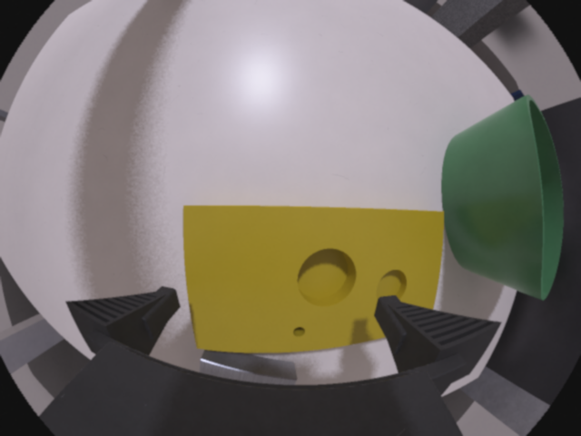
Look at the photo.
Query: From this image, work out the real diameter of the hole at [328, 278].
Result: approximately 3.7 centimetres
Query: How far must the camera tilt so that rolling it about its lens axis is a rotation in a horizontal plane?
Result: approximately 7 degrees
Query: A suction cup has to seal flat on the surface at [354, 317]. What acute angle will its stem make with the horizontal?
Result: approximately 90 degrees
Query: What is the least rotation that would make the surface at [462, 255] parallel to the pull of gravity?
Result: approximately 6 degrees
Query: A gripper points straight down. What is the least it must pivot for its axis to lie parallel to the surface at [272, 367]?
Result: approximately 0 degrees
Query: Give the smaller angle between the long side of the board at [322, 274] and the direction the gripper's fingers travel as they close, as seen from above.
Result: approximately 0 degrees
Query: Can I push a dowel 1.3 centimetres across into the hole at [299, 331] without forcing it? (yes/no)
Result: no
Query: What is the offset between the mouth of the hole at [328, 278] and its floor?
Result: approximately 1.4 centimetres
